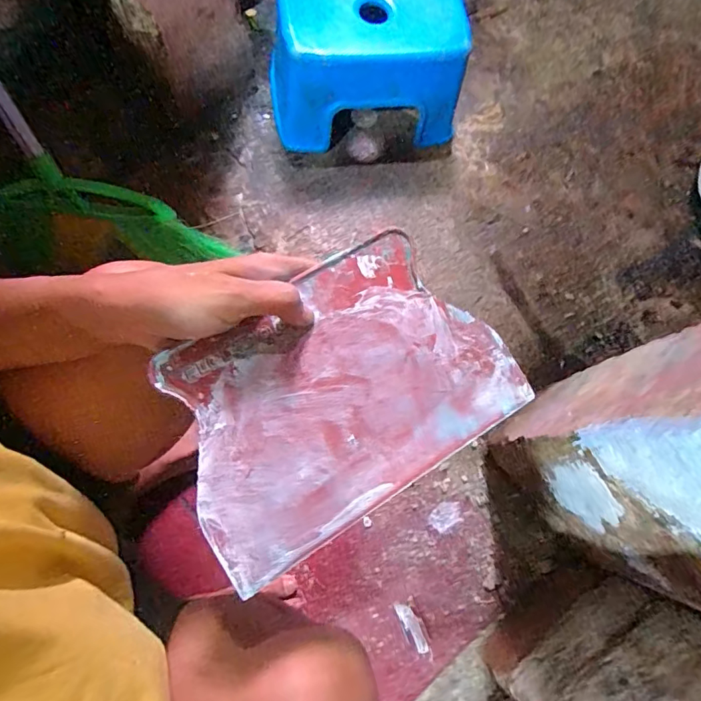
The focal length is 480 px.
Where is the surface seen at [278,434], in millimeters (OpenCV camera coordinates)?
(-42, 49, 278)

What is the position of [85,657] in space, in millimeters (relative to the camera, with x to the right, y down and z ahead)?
(-123, 142, 222)

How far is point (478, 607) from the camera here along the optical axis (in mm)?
621

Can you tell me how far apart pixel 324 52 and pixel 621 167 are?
0.54m

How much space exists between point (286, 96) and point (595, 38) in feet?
2.06

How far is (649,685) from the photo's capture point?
1.245 feet

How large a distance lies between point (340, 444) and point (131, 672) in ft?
0.52

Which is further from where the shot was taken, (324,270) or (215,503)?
(324,270)

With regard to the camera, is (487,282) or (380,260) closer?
(380,260)

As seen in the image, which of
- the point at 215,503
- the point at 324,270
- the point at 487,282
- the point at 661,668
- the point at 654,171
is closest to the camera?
the point at 215,503

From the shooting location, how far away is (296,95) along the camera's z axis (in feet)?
2.20

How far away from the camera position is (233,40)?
0.67 m

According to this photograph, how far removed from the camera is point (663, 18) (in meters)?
0.91

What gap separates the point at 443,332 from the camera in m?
0.30

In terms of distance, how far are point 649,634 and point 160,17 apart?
839 millimetres

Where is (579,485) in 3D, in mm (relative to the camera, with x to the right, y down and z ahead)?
(210, 124, 440)

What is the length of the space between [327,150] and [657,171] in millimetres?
565

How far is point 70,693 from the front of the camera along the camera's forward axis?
0.21 metres

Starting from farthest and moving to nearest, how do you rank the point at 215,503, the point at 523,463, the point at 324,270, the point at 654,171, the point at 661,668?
the point at 654,171, the point at 523,463, the point at 661,668, the point at 324,270, the point at 215,503

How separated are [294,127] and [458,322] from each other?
1.797ft

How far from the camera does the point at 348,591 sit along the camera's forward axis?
62.5 centimetres

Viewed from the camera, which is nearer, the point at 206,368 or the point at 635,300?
the point at 206,368

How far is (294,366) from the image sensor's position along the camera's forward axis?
11.20 inches
